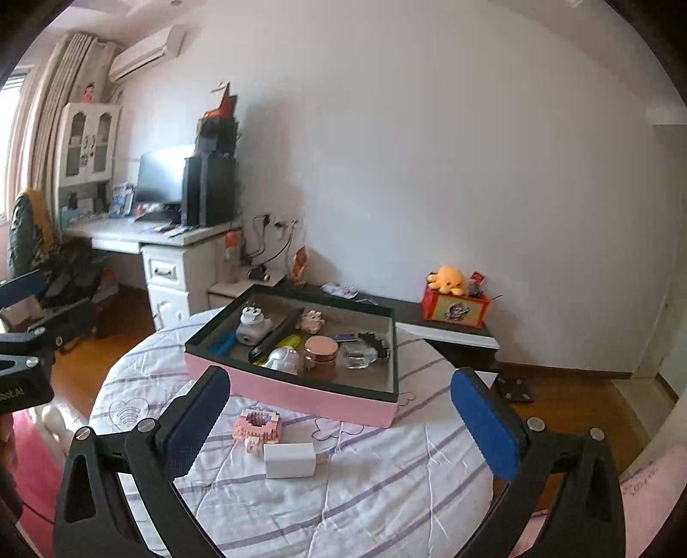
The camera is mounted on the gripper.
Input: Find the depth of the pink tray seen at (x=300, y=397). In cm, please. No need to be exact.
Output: 29 centimetres
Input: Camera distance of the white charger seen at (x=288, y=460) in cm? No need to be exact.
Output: 20 centimetres
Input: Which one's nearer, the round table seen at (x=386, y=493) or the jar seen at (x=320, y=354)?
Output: the round table
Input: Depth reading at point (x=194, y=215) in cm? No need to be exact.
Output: 113 centimetres
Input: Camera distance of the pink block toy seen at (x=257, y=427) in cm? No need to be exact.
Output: 25 centimetres
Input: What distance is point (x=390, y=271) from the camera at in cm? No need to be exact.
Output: 142 centimetres
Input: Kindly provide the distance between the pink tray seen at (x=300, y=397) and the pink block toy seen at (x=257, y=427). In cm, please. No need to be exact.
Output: 6 centimetres
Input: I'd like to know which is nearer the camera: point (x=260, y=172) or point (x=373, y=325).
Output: point (x=373, y=325)
